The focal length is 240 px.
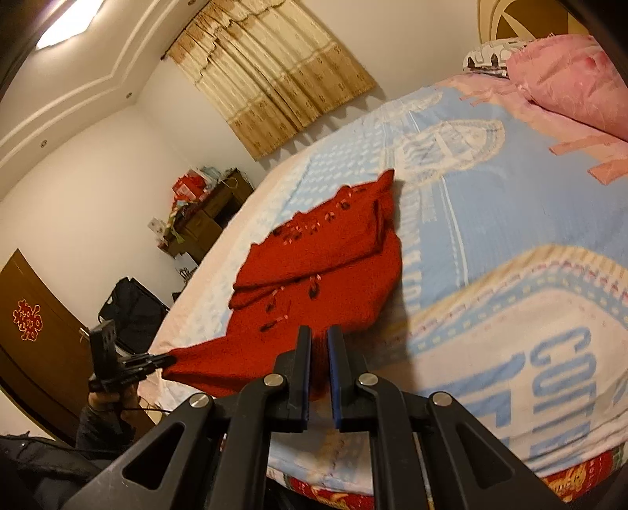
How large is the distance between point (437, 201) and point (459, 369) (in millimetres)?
256

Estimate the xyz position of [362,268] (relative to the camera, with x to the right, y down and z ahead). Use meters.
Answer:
(0.062, -0.002, 0.322)

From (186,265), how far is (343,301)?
7.923ft

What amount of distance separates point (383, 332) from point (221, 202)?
8.159 ft

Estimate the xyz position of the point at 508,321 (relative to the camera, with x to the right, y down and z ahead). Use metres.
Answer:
(0.138, 0.037, 0.130)

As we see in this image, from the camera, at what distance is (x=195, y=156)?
8.494 ft

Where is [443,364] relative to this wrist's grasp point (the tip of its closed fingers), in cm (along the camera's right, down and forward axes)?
(9.7, 3.6, 2.9)

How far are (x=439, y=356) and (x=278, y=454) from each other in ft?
0.66

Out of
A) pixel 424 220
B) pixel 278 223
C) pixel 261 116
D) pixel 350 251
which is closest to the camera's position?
pixel 424 220

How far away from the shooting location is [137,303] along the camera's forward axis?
1734 mm

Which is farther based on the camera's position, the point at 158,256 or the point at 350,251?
the point at 158,256

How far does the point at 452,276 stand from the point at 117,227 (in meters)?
2.68

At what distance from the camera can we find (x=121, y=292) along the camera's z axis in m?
1.65

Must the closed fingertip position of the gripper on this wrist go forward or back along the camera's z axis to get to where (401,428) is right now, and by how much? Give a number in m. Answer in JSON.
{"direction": "back", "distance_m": 0.074}

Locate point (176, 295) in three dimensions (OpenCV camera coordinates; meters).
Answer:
(-1.415, 0.257, 2.145)

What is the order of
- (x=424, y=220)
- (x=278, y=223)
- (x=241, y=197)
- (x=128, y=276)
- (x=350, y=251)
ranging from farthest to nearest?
(x=241, y=197) > (x=128, y=276) > (x=278, y=223) > (x=350, y=251) > (x=424, y=220)

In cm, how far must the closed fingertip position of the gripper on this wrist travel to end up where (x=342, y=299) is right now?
17.7

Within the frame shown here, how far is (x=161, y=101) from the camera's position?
2.00 meters

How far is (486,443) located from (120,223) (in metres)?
2.75

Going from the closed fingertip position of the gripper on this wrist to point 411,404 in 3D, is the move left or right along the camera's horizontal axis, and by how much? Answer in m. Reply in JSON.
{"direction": "right", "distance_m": 0.032}

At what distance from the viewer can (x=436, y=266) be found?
23.0 cm

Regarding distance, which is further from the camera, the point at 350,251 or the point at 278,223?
the point at 278,223

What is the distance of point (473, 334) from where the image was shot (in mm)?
151

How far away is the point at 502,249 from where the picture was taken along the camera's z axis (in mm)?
175

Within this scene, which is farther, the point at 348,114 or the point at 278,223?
the point at 348,114

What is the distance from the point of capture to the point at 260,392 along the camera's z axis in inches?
2.87

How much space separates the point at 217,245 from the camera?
3.492ft
